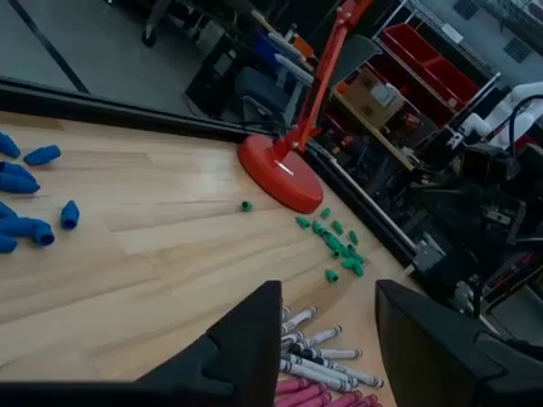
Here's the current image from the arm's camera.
Forward gap along the gripper's pointing direction between gripper tips and the pink crayon located at <314, 389>?
6.3 in
In the gripper frame, how far must I translate up or down so I'm aligned with the pink crayon located at <314, 389>?
Down by 6.7 in
